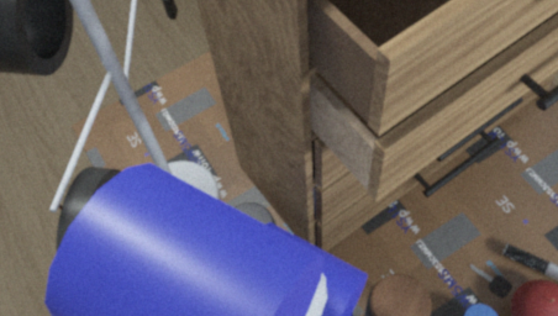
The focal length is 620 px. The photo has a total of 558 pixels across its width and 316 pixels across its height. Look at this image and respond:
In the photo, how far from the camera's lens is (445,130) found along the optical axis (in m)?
0.523

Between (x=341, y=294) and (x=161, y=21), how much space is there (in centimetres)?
166.3

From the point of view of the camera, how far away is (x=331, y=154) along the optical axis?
0.620 m

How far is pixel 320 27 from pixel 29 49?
0.864ft

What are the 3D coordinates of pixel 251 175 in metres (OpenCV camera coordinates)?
(-0.041, 0.026, 0.911)

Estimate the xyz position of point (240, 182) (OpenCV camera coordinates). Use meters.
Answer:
(-0.058, 0.036, 0.934)

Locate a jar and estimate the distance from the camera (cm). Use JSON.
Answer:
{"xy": [396, 314], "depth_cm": 71.6}

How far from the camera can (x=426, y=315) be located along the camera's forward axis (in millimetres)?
714

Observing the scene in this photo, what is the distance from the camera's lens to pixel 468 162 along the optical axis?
858mm

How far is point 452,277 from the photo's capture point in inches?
33.47

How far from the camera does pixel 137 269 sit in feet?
1.011

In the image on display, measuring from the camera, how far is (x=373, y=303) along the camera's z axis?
0.723 meters

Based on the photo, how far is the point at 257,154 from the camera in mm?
793
